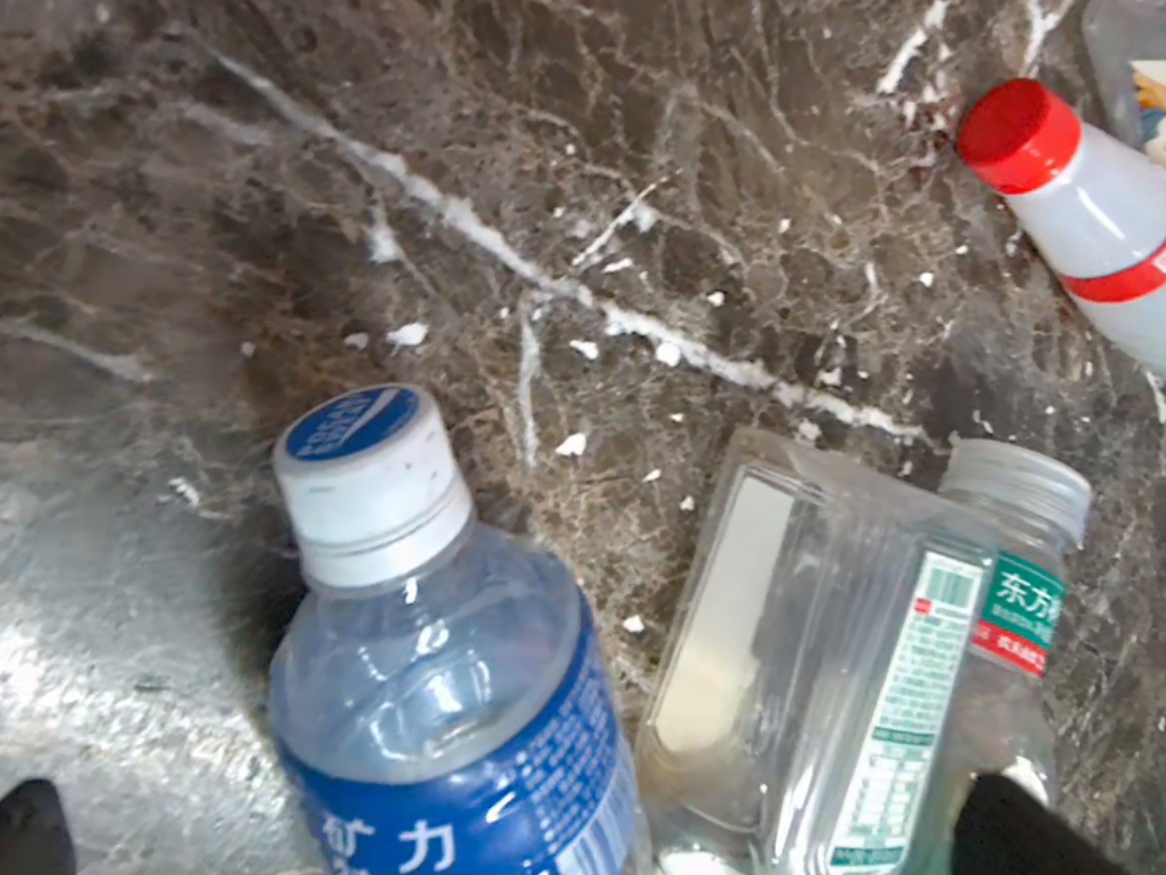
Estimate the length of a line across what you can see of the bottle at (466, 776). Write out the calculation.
Actual size ≈ 5.7 cm
Edges: (306, 820), (622, 735)
Size in the image = √((622 - 306)² + (820 - 735)²) = 327 px
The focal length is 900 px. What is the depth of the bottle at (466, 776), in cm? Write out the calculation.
Depth = focal length × actual size / size in the image = 900 × 5.7 / 327 = 15.7 cm
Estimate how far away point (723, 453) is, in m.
0.26
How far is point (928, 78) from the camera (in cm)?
28.2
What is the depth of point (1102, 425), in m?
0.37
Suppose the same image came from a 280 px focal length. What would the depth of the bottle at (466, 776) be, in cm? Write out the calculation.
Depth = focal length × actual size / size in the image = 280 × 5.7 / 327 = 4.9 cm
